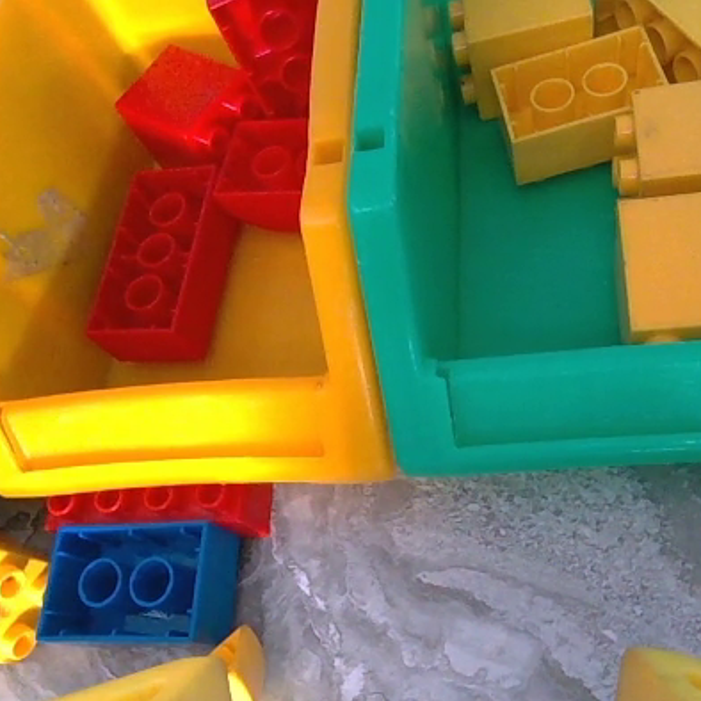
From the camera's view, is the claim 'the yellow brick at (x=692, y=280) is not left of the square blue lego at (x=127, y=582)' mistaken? no
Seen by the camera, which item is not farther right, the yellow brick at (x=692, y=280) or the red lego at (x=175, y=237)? the red lego
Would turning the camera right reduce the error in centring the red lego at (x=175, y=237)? no
